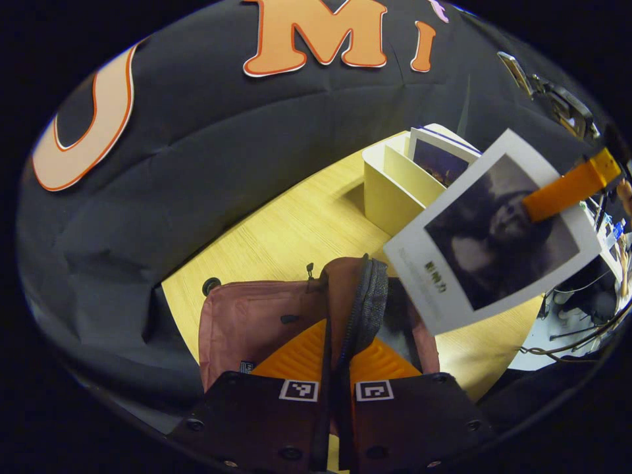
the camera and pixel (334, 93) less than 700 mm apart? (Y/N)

Y

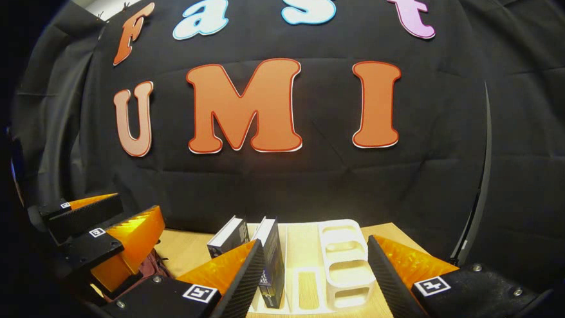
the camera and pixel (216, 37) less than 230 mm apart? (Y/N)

N

